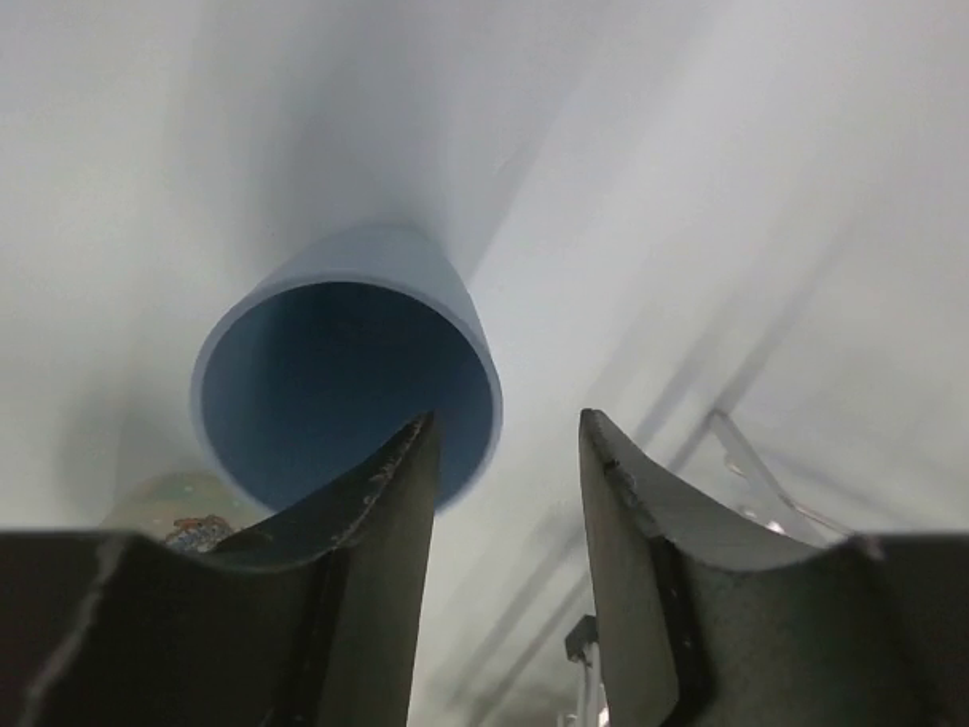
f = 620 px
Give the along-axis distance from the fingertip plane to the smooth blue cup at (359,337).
Approximately 0.086 m.
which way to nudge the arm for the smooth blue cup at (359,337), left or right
My answer: left.
